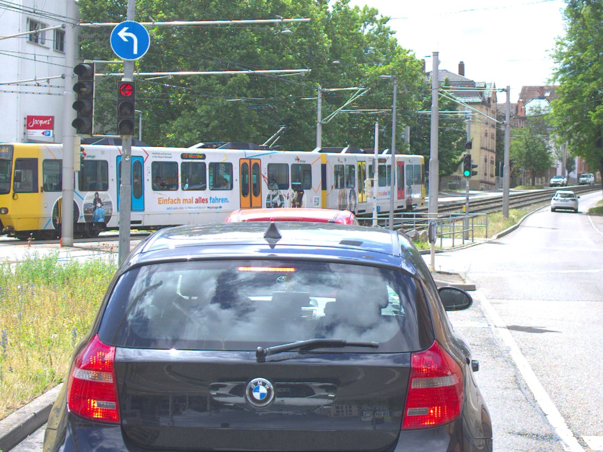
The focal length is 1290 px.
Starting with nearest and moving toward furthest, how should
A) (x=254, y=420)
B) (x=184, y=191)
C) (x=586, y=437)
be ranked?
1. (x=254, y=420)
2. (x=586, y=437)
3. (x=184, y=191)

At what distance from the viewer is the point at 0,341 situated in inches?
444

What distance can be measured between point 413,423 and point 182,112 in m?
74.6

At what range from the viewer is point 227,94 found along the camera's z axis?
71.9m

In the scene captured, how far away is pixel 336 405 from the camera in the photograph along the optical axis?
443cm

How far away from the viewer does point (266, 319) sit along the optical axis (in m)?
5.04

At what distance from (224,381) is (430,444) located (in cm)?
74

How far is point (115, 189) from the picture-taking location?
155ft

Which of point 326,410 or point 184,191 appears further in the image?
point 184,191

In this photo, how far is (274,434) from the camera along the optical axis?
436 centimetres

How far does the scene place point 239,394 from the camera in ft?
14.6

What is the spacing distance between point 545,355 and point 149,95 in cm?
6104

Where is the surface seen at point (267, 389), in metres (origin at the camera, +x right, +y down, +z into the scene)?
(-0.12, 0.56, 4.44)

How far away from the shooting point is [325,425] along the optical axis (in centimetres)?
442

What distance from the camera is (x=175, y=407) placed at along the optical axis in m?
4.33

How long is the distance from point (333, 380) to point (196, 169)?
46.7 meters

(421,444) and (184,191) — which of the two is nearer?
(421,444)

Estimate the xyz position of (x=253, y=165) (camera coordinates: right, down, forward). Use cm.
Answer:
(-200, -250, 5371)

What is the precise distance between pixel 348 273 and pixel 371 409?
0.51m

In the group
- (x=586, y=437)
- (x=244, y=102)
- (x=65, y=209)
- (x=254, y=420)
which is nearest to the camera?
(x=254, y=420)

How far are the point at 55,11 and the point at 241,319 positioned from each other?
6754cm

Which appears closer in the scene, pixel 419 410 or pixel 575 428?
pixel 419 410

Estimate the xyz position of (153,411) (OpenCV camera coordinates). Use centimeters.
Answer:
(-52, 65, 451)
